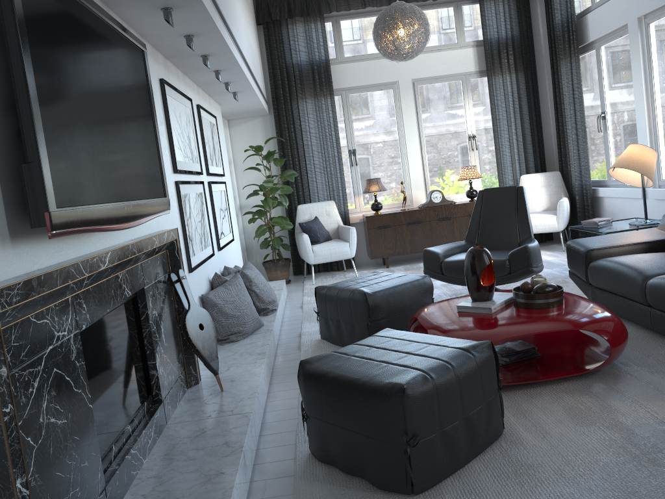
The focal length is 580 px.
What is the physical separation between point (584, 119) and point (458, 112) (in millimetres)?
1417

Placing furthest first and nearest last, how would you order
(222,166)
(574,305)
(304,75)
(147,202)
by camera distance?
(304,75), (222,166), (574,305), (147,202)

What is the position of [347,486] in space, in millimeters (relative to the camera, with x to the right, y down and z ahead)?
(50, 895, 1983)

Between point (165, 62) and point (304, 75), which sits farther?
point (304, 75)

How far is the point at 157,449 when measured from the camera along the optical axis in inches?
83.5

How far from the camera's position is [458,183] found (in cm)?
682

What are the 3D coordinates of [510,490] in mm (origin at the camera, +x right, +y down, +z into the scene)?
(566, 841, 1835)

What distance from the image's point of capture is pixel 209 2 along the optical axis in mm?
2703

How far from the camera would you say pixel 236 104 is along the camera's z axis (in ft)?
18.1

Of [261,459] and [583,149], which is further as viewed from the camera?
[583,149]

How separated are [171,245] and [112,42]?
102 cm

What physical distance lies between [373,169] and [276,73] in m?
1.56

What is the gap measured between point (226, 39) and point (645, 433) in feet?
9.03

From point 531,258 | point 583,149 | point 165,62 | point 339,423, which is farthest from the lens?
point 583,149

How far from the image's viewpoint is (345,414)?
2001mm

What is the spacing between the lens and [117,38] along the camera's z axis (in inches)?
82.5

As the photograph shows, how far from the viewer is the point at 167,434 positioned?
2.25 m

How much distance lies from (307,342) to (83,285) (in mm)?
2233

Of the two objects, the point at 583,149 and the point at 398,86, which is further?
the point at 398,86

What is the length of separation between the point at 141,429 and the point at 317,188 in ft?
15.5

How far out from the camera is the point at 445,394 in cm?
194

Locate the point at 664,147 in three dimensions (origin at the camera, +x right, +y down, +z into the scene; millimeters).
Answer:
(2831, -675, 4904)

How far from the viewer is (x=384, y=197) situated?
6800mm
